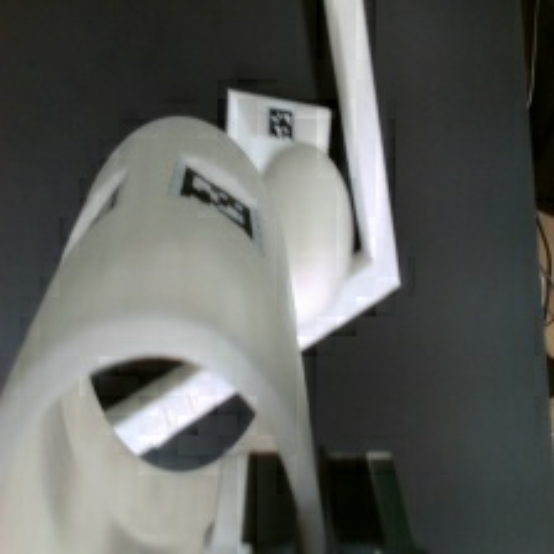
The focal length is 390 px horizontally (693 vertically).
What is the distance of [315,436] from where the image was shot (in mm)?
374

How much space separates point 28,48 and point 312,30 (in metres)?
0.222

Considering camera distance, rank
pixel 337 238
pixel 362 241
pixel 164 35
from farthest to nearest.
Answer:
pixel 362 241
pixel 164 35
pixel 337 238

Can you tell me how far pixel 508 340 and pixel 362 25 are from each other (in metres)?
0.236

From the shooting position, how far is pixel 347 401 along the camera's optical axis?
0.374 m

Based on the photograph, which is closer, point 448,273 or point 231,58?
point 231,58

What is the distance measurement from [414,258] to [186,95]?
0.219 metres

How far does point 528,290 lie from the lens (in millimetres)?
386

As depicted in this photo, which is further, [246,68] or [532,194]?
[532,194]

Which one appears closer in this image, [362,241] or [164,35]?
[164,35]

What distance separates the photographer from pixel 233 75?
1.056 ft

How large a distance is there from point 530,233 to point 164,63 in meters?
0.348

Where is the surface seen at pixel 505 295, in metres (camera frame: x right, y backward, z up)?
(0.219, -0.383, -0.013)

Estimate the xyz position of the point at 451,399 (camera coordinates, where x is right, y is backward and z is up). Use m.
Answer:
(0.169, -0.390, -0.071)

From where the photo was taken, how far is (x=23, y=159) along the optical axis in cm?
30.8

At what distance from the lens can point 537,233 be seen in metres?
0.382

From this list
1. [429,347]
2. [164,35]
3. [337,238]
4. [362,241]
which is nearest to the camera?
[337,238]

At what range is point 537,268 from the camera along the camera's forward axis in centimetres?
38.5

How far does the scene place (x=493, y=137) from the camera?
1.182ft

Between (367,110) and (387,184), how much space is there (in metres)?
0.057

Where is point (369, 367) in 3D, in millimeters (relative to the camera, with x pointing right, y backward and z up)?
(85, -373, -51)

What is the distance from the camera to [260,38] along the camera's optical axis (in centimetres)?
32.1

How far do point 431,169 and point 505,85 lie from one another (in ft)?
0.260
